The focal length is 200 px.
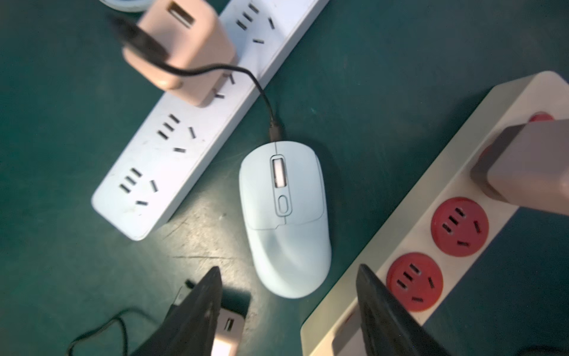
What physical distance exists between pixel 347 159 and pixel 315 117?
4.1 cm

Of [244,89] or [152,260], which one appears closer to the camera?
[244,89]

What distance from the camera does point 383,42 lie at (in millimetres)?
158

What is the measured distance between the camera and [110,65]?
159 mm

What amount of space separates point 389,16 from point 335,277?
7.80 inches

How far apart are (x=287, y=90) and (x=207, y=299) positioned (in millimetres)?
137

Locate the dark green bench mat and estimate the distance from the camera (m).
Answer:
(61, 246), 0.163 m

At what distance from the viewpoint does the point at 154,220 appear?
136mm

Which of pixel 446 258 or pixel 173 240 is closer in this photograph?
pixel 446 258

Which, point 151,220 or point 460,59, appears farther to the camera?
point 460,59

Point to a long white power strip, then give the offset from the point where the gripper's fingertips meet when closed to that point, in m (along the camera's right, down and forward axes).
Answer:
(203, 129), offset (-0.054, -0.075, 0.038)

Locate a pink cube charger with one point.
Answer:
(181, 49)

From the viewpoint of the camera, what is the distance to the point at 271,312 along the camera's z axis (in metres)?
0.163

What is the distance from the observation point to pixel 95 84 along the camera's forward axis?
0.160 meters

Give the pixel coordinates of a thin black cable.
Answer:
(246, 71)

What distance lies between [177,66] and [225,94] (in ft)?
0.152

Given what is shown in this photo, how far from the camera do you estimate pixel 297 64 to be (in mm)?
158

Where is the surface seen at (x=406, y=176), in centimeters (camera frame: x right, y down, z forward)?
(9.8, 0.5, 16.0)

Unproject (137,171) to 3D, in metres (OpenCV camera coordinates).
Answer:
(-0.101, 0.001, 0.136)

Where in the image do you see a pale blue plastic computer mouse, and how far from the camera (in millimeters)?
[285,218], 134 millimeters

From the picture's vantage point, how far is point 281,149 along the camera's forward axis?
135 mm

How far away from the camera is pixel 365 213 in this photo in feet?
0.528
